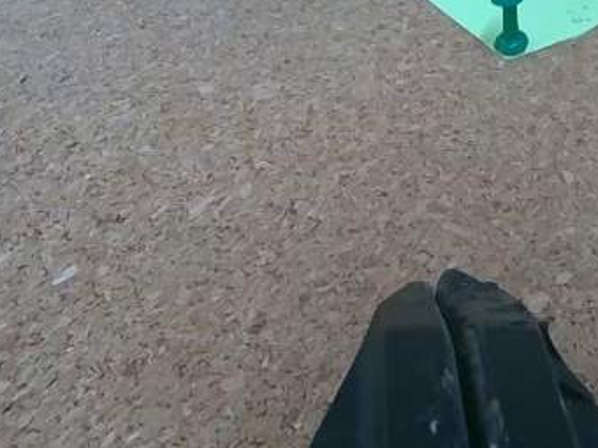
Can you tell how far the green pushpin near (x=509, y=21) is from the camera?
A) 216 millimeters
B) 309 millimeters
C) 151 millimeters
C
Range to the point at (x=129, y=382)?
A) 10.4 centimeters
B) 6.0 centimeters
A
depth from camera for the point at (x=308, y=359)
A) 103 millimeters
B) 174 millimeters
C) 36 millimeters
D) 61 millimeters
A
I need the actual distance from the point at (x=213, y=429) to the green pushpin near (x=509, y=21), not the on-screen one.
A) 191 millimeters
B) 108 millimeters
B
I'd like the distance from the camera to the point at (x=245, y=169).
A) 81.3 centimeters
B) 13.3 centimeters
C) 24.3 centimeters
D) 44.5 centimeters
B
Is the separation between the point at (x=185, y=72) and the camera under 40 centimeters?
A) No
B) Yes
B
